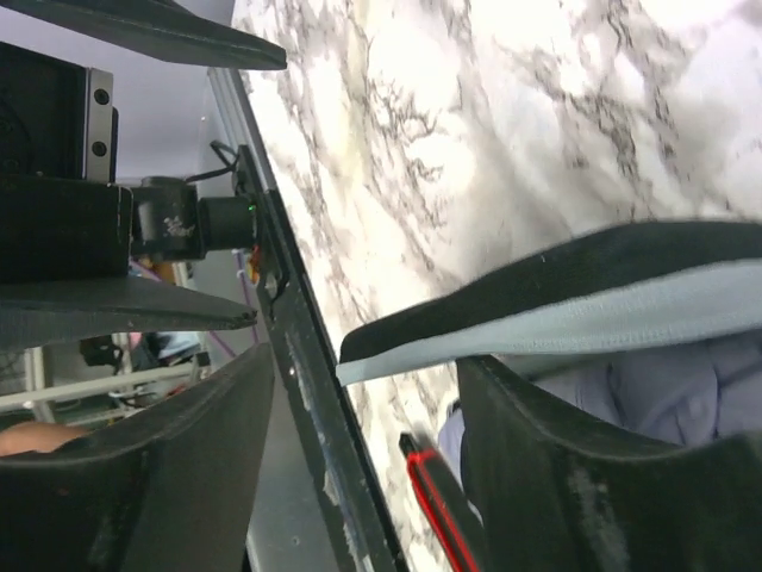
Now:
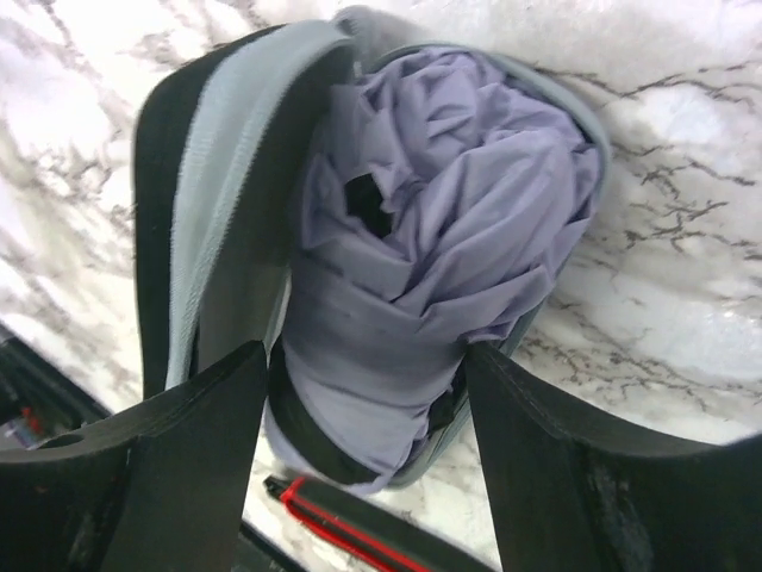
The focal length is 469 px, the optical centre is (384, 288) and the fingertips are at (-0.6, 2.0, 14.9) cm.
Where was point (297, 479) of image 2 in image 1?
[428, 451]
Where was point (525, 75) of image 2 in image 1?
out of view
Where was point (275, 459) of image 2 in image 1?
[420, 420]
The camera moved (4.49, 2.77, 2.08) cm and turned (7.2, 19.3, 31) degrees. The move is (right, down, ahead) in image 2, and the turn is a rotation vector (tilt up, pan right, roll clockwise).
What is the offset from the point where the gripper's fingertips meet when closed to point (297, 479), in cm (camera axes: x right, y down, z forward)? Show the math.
In image 1: (428, 451)
Lens distortion: small
Corrected for the turn = (428, 451) rotated by (-7.2, -19.3, -31) degrees = (373, 510)
Shift in x = 373 - 297 = 76 px
Pixels from centre = 373 - 384 = -11 px
Depth = (focal length · move right - pixels from centre · move ahead) / shift = (469 · 4.49 - (-11) · 2.08) / 76 = (2105.81 - (-22.88)) / 76 = 2128.69 / 76 = 28.0 cm
Right of the camera = (x - centre x) · depth / focal length = (297 - 384) · 28.0 / 469 = -5.2 cm
Down from the camera = (y - centre y) · depth / focal length = (479 - 288) · 28.0 / 469 = 11.4 cm
From the fingertips = (right, down, depth) - fingertips = (-5.2, 11.4, 28.0) - (-0.6, 2.0, 14.9) = (-4.6, 9.4, 13.1) cm
Between the fingers? no
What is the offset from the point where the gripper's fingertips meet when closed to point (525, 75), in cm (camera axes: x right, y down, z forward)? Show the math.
In image 1: out of view, so can't triangulate
Depth ≈ 13.2 cm
Right of the camera = (x - centre x) · depth / focal length = (525 - 384) · 13.2 / 469 = 4.0 cm
Down from the camera = (y - centre y) · depth / focal length = (75 - 288) · 13.2 / 469 = -6.0 cm
From the fingertips = (right, down, depth) - fingertips = (4.0, -6.0, 13.2) - (-0.6, 2.0, 14.9) = (4.6, -8.0, -1.7) cm
Between the fingers? no
